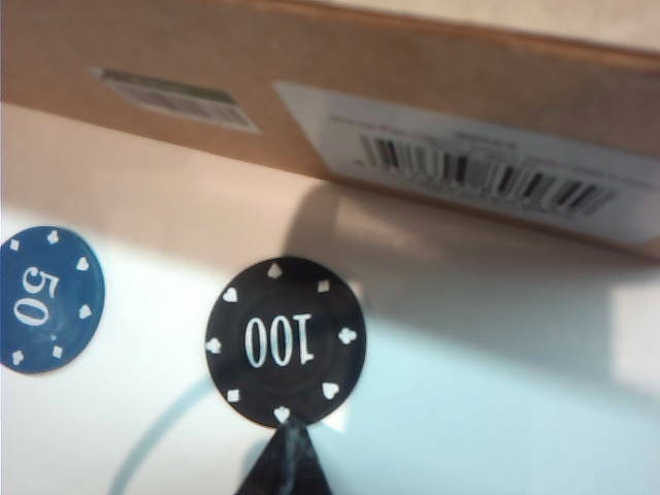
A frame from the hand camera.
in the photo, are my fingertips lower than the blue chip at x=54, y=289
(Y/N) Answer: Y
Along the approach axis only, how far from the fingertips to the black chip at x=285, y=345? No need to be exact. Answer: 2 centimetres
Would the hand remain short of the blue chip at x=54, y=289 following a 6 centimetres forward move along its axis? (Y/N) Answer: N
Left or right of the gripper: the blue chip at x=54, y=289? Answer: left
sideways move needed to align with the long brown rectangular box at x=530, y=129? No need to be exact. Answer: right: 3 centimetres
